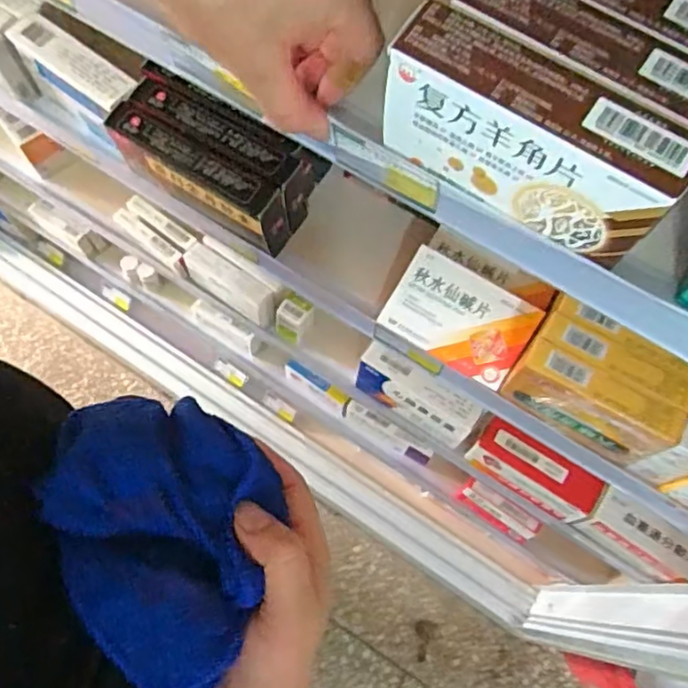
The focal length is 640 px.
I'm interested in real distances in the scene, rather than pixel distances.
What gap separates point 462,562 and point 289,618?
91.9cm

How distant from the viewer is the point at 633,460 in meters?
0.499

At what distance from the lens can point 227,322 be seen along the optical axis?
38.70 inches

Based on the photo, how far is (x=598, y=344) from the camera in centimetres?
46.6

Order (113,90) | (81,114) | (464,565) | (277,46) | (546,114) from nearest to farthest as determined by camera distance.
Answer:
(546,114) < (277,46) < (113,90) < (81,114) < (464,565)

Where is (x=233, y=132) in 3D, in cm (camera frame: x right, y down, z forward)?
(-9.2, -17.5, 53.0)

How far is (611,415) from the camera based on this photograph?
0.457m

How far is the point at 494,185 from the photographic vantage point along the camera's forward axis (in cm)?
31.9

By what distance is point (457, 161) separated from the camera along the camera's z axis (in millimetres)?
321

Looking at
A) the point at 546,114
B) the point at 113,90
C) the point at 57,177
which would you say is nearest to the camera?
the point at 546,114

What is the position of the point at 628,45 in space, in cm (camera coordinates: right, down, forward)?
(12.5, -13.1, 28.8)

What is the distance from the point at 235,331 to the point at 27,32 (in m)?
0.515

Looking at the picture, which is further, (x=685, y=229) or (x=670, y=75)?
(x=685, y=229)

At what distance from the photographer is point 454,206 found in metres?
0.355

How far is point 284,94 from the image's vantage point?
0.326 metres

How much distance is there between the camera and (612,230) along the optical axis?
0.295 metres

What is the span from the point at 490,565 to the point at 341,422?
1.308ft

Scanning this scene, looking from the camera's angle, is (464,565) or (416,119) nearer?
(416,119)

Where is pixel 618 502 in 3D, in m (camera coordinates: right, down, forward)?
(0.284, 0.164, 0.664)

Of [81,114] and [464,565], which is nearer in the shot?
[81,114]

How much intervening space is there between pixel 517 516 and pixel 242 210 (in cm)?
58.8

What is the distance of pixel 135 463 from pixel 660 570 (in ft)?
1.930

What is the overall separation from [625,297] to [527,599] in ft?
2.925
